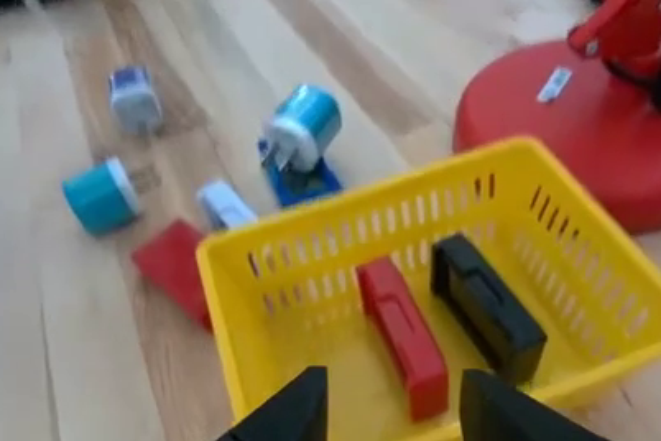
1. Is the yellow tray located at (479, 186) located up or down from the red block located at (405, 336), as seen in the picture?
up
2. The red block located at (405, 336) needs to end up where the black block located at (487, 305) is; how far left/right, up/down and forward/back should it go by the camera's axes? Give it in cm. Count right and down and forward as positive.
3, -1, 1
